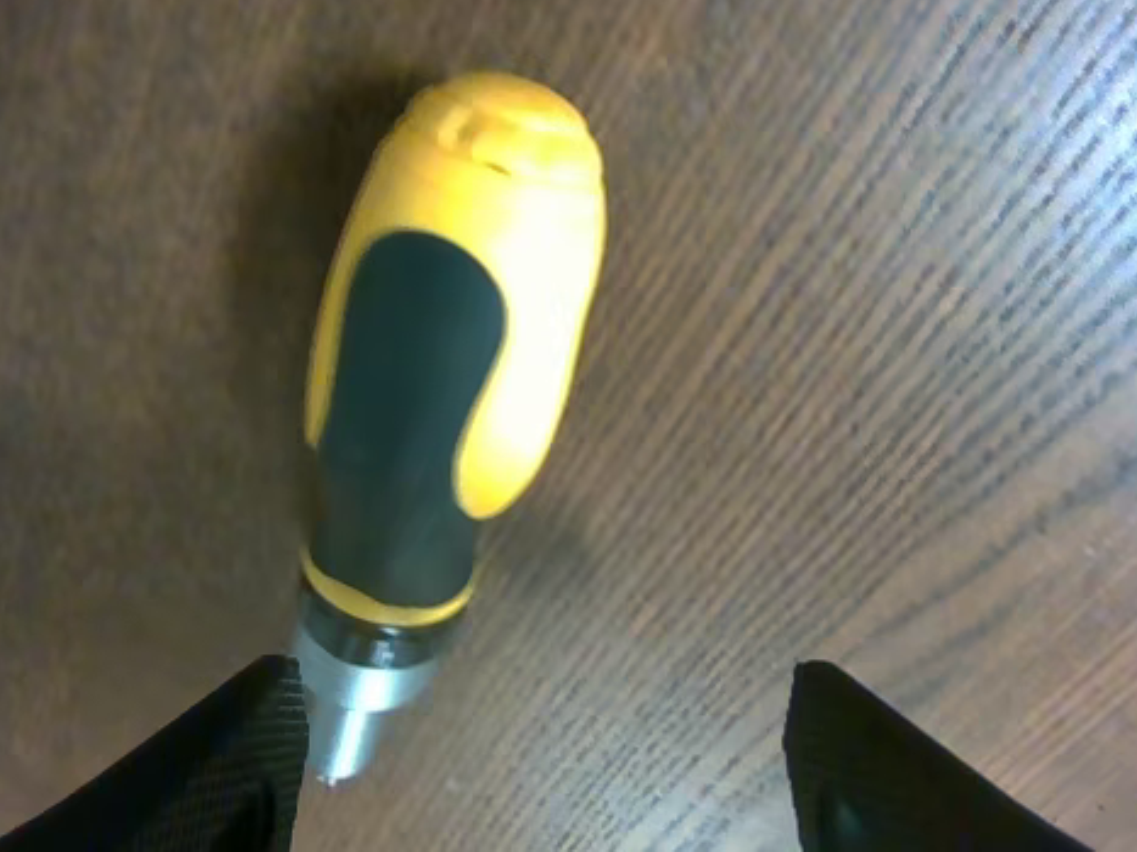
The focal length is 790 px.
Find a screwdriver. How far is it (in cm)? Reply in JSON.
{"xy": [471, 242], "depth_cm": 8.8}
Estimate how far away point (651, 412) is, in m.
0.118
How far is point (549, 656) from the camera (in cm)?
13.6
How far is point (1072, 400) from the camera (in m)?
0.114
